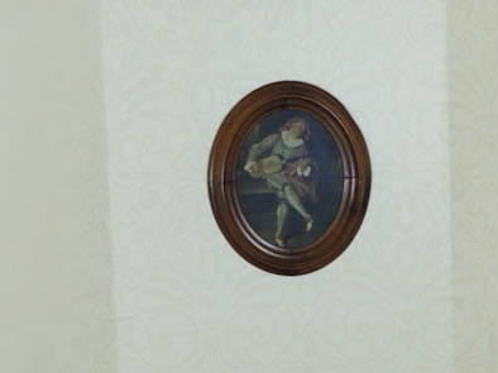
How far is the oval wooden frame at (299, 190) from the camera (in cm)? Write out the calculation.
Edges: (288, 80), (288, 276)
Real span ≈ 25.6 cm
Span in pixels = 276 − 80 = 196 px
Focal length ≈ 1570 px
Distance from the camera = focal length × real span / span in pixels = 1570 × 25.6 / 196 = 205.1 cm
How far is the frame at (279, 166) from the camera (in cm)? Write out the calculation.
Edges: (289, 80), (289, 276)
Real span ≈ 25.5 cm
Span in pixels = 276 − 80 = 196 px
Distance from the camera = focal length × real span / span in pixels = 1570 × 25.5 / 196 = 204.3 cm
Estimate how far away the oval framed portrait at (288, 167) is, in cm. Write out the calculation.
Edges: (288, 80), (288, 276)
Real span ≈ 25.6 cm
Span in pixels = 276 − 80 = 196 px
Distance from the camera = focal length × real span / span in pixels = 1570 × 25.6 / 196 = 205.1 cm
